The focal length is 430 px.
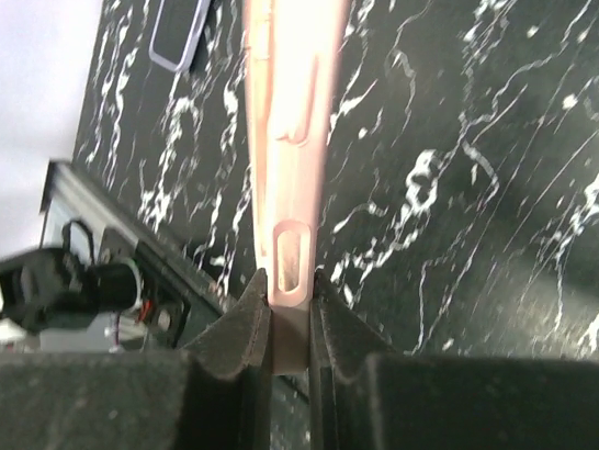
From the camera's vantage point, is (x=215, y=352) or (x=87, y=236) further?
(x=87, y=236)

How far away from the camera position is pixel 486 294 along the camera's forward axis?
0.272 meters

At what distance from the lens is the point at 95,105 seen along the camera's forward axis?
0.604 m

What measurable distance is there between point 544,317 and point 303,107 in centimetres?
23.0

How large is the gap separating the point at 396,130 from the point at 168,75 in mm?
302

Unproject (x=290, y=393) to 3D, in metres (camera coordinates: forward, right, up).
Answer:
(0.385, -0.008, -0.151)

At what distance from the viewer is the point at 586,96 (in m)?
0.237

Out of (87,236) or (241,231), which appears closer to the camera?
(241,231)

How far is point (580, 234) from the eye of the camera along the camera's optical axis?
239mm

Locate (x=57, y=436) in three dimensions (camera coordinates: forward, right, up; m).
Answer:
(0.030, -0.017, -0.015)

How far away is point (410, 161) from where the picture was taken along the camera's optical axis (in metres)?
0.304

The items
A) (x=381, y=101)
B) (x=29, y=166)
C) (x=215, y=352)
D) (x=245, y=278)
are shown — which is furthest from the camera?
(x=29, y=166)

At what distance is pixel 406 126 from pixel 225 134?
19.5 centimetres

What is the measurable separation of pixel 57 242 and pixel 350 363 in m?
0.746

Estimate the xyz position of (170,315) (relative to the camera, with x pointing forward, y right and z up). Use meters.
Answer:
(0.487, -0.146, -0.102)

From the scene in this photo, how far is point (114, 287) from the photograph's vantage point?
0.484 m

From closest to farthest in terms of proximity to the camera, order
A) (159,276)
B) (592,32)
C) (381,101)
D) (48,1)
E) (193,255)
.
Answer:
(592,32) < (381,101) < (193,255) < (159,276) < (48,1)

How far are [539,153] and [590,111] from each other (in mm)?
33

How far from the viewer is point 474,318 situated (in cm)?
27.7

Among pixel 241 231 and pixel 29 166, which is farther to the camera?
pixel 29 166

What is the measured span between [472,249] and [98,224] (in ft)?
1.690

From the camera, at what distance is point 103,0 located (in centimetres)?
58.6

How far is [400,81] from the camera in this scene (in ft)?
1.007
